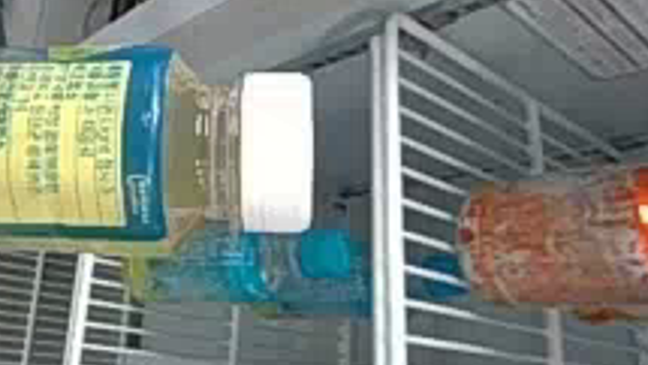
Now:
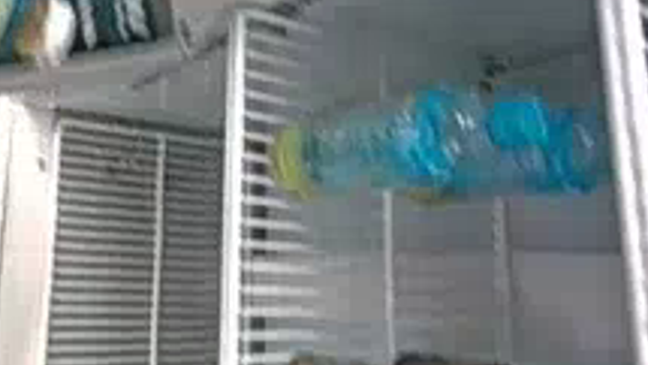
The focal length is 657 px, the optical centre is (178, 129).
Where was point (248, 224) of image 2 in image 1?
[95, 329]
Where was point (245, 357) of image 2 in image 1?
out of view
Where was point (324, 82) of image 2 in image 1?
hidden
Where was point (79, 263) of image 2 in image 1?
out of view
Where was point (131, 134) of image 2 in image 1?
hidden
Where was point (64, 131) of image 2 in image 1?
out of view
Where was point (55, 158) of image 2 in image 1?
out of view
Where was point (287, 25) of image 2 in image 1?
hidden
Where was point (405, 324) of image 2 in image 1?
out of view
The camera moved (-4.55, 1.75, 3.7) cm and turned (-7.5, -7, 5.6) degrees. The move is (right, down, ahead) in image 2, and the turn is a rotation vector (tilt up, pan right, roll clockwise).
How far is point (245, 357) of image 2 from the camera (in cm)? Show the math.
Match in image 1: out of view, so can't triangulate
Estimated depth ≈ 50.3 cm
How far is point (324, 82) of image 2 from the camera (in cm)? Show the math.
Match in image 1: hidden, so can't triangulate
Estimated depth ≈ 59.3 cm
